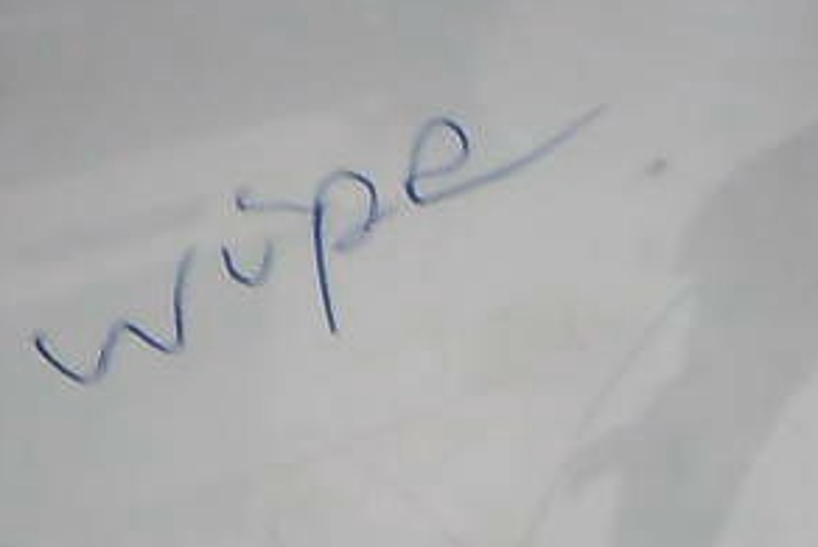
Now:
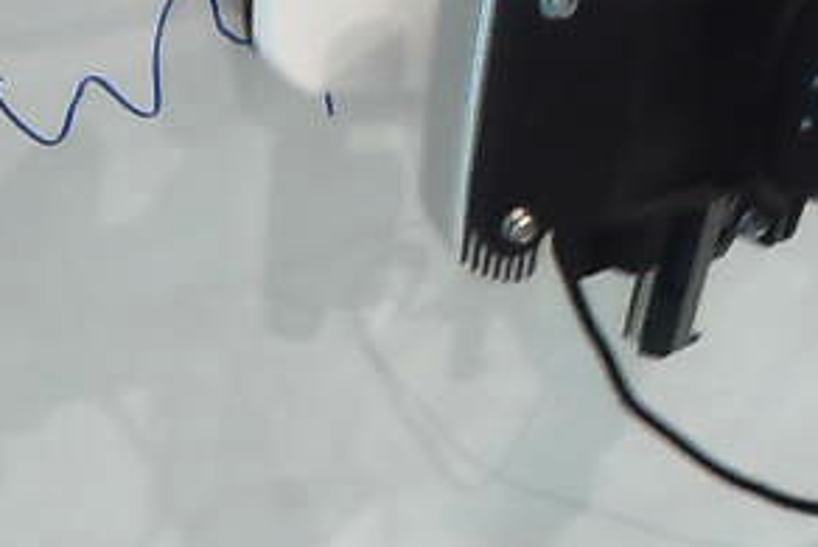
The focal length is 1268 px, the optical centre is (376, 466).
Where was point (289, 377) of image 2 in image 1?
[325, 536]
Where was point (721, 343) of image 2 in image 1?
[735, 480]
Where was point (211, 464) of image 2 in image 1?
out of view
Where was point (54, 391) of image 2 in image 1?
out of view
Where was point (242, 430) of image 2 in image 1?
out of view
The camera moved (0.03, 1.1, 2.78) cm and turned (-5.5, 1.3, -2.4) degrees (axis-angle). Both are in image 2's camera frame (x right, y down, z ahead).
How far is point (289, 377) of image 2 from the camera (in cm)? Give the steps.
In image 1: (325, 536)
Lens distortion: small
Without the rotation = (325, 536) rotated by (5.5, -1.3, 2.4) degrees = (296, 411)
Disparity in y = 411 - 377 = 34 px
Pixels from centre = 411 - 466 = -55 px
Depth = (focal length * move down - pixels from centre * move ahead) / disparity = (1268 * 1.1 - (-55) * 2.78) / 34 = (1394.8 - (-152.9)) / 34 = 1547.7 / 34 = 45.5 cm
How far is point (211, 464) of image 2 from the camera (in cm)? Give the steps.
In image 1: out of view, so can't triangulate
Estimated depth: about 45.7 cm
